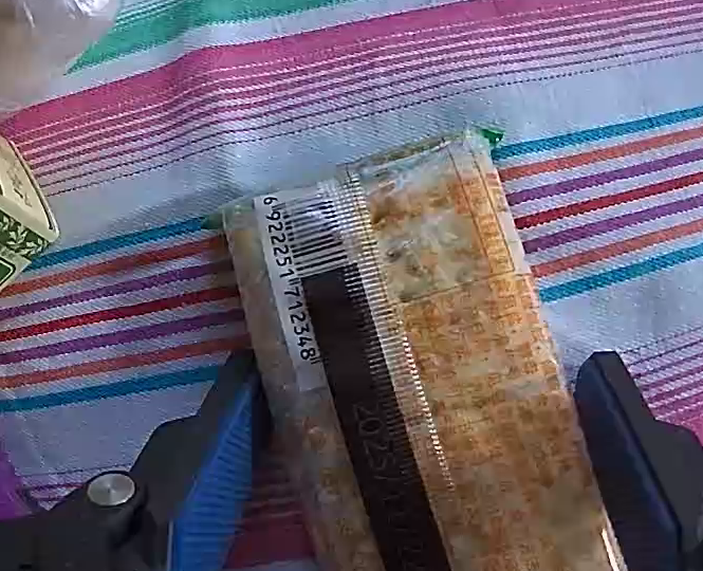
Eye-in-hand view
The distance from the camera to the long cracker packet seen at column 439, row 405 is 10.0 centimetres.
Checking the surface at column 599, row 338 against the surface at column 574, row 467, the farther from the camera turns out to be the surface at column 599, row 338.
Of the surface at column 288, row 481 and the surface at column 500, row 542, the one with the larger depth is the surface at column 288, row 481.
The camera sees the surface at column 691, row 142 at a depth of 12.2 centimetres.
